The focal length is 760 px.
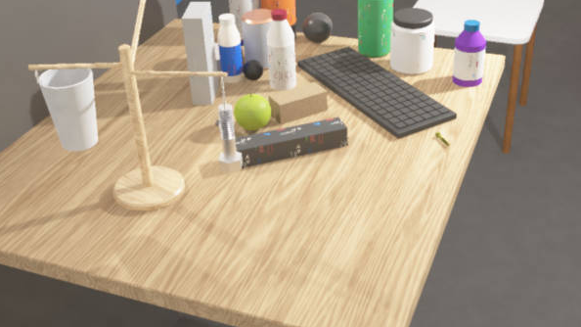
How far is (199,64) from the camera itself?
4.728 ft

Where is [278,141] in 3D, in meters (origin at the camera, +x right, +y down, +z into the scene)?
(-0.021, -0.037, 1.290)

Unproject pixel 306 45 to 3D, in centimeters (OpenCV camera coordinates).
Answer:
(3.6, -26.3, 170.1)

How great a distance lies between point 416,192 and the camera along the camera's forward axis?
121.1cm

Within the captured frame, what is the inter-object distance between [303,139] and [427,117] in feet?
0.78

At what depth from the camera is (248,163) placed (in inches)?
50.84

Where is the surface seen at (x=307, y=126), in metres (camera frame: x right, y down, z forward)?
(0.030, -0.064, 1.326)

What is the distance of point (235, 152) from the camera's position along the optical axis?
3.593 ft

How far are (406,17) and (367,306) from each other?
71.2 cm

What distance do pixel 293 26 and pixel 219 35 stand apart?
0.25 m

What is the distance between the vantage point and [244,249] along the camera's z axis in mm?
1112

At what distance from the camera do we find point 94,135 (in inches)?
44.39

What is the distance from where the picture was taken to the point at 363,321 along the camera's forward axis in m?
0.98

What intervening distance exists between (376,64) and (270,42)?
23.7 centimetres

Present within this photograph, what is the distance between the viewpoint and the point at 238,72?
155.6 centimetres

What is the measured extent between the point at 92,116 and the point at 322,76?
22.19 inches

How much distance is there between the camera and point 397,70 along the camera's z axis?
5.107 feet
